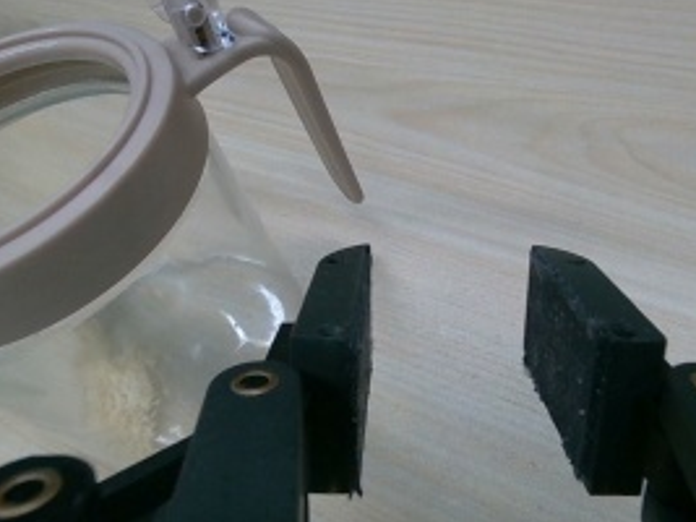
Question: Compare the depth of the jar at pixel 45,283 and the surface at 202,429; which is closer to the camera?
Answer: surface at 202,429

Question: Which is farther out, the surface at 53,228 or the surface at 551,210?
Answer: surface at 551,210

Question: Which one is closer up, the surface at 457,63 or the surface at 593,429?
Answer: surface at 593,429

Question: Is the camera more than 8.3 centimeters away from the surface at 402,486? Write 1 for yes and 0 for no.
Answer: 1

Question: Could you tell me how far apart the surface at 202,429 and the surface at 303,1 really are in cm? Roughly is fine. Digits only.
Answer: 29

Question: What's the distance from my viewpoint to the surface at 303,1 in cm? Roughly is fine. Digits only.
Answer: 31

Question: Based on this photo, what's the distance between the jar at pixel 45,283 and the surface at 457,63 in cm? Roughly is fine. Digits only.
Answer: 20

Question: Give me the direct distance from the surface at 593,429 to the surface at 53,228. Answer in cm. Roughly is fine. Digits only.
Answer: 9

